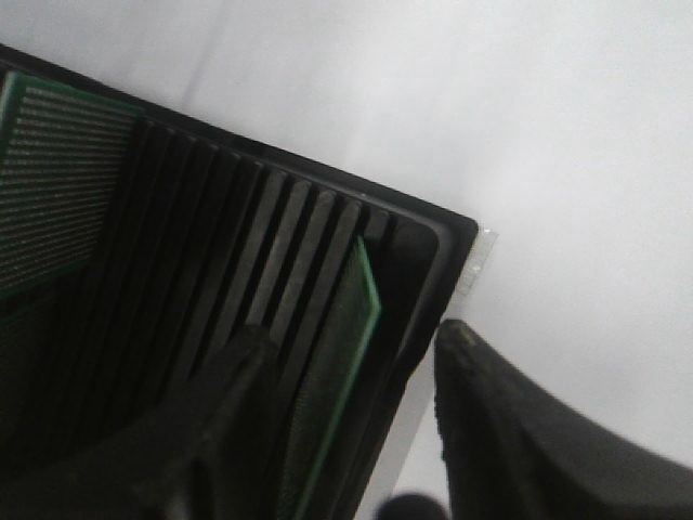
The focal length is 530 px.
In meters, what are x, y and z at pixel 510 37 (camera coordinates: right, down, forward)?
(0.060, -0.073, 0.197)

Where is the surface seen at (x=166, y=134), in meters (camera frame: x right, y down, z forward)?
(-0.064, -0.037, 0.190)

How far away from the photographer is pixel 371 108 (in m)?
0.208

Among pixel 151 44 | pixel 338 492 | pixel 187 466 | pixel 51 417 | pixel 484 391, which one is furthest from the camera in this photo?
pixel 151 44

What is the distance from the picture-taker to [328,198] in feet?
0.563

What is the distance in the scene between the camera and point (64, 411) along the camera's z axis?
0.639 ft

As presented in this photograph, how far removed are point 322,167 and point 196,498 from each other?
158 mm

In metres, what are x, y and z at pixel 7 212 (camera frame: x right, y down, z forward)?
(-0.085, -0.006, 0.135)

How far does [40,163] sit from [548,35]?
0.558 ft

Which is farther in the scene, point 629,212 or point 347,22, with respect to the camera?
point 347,22

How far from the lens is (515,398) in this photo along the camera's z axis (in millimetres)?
80

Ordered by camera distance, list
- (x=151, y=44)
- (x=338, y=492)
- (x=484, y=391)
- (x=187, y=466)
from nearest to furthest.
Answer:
1. (x=187, y=466)
2. (x=484, y=391)
3. (x=338, y=492)
4. (x=151, y=44)

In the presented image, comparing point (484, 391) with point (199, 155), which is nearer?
point (484, 391)

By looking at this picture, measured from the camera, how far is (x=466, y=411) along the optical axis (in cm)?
9.1

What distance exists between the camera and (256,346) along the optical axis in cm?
10.0

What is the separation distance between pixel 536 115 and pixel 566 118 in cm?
1.0

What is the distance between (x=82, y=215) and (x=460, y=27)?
150 millimetres

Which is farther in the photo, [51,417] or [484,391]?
[51,417]

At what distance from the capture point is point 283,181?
177mm

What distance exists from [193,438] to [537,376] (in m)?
0.145

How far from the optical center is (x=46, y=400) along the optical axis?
0.646ft

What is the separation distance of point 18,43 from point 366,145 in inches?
6.92

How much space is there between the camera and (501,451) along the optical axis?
7.2 cm
